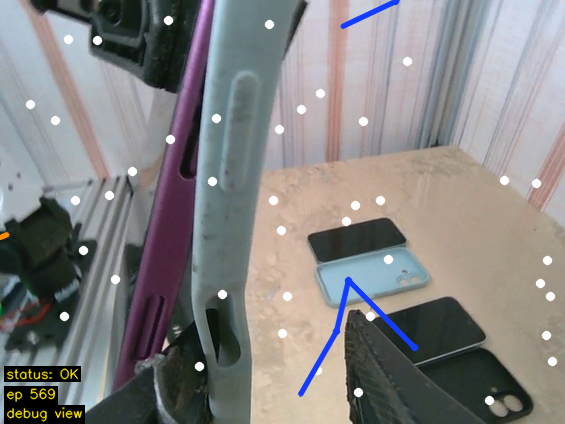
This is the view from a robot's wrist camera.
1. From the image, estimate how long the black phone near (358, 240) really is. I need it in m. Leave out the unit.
0.148
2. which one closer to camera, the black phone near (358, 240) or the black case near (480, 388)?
black case
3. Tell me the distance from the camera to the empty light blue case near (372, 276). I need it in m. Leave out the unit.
0.496
